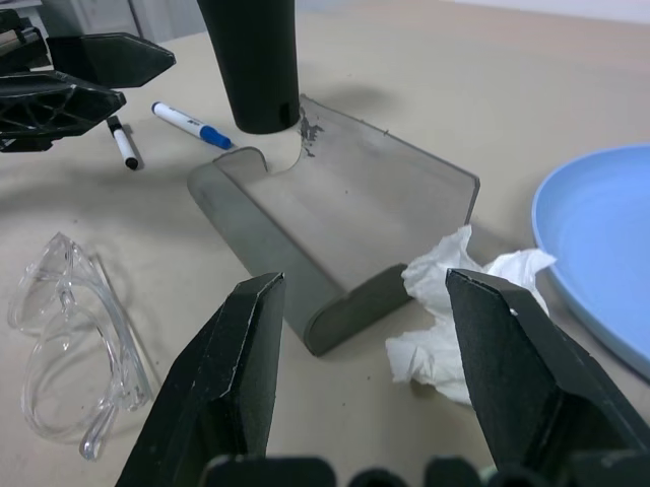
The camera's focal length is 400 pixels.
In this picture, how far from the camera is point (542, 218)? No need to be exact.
19 cm or so.

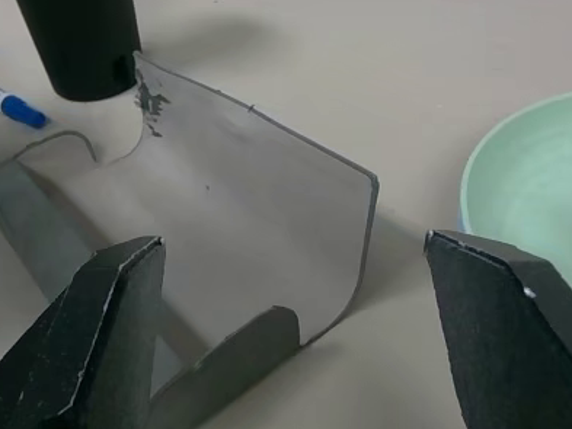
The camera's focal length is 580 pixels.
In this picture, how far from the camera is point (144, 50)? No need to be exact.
37 cm or so.

